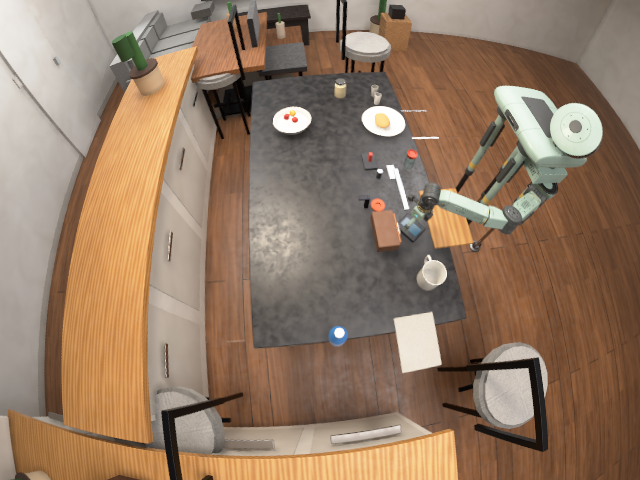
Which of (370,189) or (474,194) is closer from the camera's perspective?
(370,189)

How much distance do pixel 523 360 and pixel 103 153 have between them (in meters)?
2.393

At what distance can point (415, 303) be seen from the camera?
4.135 feet

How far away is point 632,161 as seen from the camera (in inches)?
104.89

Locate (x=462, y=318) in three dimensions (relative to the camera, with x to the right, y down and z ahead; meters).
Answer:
(0.641, 0.353, 1.223)

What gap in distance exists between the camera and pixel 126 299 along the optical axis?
1.155m

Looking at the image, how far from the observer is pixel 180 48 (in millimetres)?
2509

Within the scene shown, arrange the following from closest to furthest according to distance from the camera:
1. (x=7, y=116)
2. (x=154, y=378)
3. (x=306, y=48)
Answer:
1. (x=154, y=378)
2. (x=7, y=116)
3. (x=306, y=48)

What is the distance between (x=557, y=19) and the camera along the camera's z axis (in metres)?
2.915

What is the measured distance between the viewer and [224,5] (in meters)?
2.930

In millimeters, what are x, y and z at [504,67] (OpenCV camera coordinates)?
(2650, -2478, 3276)

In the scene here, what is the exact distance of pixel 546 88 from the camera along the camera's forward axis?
314.7 centimetres

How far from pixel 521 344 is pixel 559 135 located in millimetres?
998

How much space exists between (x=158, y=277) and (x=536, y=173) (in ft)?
6.240

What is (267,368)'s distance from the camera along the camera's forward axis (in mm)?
1879

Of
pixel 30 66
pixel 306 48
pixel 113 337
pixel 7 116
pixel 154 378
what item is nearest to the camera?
pixel 113 337

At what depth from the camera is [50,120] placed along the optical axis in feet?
6.846

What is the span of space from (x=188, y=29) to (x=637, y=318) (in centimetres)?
594.3

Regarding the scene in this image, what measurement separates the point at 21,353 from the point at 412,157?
3349mm

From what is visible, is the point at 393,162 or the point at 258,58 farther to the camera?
the point at 258,58

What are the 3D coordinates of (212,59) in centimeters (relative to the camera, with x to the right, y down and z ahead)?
(-88.8, -149.1, 207.8)

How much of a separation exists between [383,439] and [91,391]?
1346 mm

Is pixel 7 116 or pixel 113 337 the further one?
pixel 7 116
